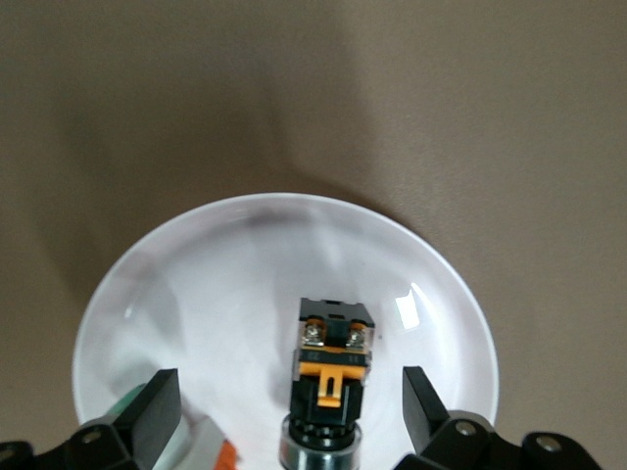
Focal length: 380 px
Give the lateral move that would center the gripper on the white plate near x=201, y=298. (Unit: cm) left 4.0 centimeters
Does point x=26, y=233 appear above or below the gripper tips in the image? above
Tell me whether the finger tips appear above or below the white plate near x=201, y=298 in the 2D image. below
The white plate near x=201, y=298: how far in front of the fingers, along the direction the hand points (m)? approximately 0.010 meters
